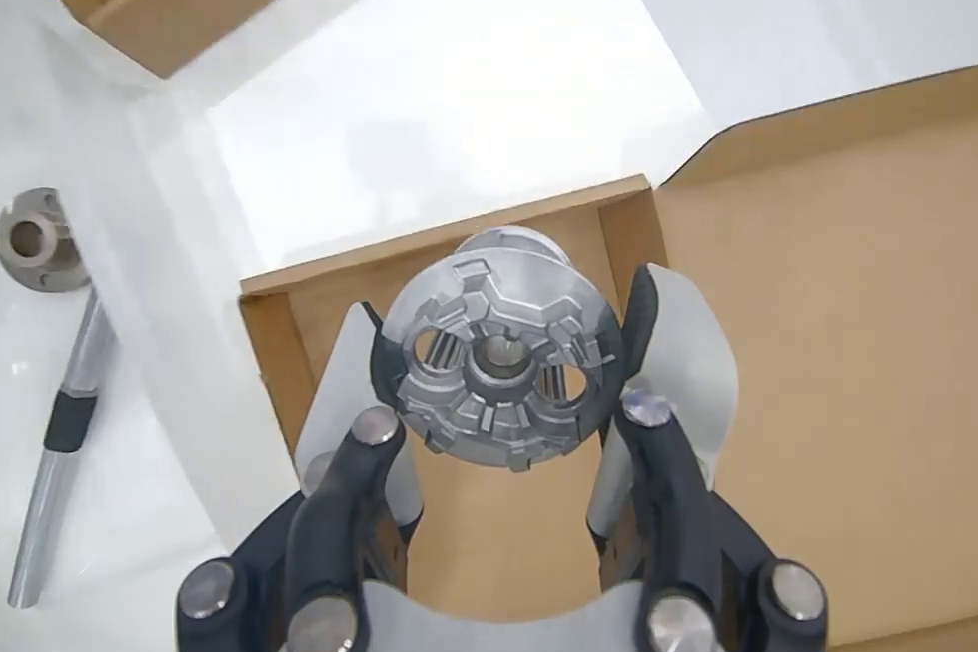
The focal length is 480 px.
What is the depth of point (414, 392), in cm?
11.3
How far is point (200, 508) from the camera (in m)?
0.282
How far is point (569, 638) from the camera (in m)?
0.058
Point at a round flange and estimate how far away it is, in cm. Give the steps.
Pixel: (35, 247)
Opposite edges: (16, 197), (53, 292)
Size in pixels = sqrt((53 - 16)^2 + (292 - 197)^2) = 102 px
True size ≈ 5.5 cm
Depth = focal length * true size / size in pixels = 480 * 5.5 / 102 = 25.9 cm
